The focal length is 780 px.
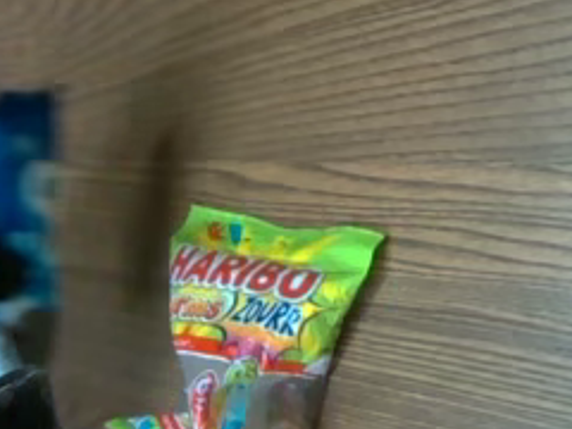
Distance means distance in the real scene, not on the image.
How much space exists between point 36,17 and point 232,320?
33.1 centimetres

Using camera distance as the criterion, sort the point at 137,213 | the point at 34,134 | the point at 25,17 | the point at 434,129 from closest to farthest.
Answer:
the point at 434,129 < the point at 34,134 < the point at 137,213 < the point at 25,17

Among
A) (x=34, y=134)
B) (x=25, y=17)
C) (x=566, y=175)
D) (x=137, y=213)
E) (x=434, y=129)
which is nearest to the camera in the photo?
(x=566, y=175)

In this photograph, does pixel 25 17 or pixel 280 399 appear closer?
pixel 280 399

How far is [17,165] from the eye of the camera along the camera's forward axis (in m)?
0.423

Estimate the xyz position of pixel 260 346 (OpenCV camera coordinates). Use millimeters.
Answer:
(-10, 64, 395)

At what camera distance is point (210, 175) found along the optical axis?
49.3 centimetres

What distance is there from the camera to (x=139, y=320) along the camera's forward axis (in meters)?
0.535

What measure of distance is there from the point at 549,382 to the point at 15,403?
0.995 feet

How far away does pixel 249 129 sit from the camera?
0.474m

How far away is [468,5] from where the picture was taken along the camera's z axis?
1.236 feet

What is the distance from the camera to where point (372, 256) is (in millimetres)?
407

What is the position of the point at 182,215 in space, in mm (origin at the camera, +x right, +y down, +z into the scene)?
(-62, 0, 510)

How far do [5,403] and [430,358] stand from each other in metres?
0.321

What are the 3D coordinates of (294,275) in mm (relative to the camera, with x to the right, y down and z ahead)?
(6, 31, 411)

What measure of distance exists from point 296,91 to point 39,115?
0.137 metres

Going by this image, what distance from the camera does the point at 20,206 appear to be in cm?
42.2

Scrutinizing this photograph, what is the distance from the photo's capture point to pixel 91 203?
1.862 ft

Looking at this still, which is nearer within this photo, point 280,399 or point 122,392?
point 280,399

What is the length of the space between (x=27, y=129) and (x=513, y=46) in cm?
25.4

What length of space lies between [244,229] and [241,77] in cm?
9.2

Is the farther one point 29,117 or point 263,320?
point 29,117

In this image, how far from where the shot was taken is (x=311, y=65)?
443 mm
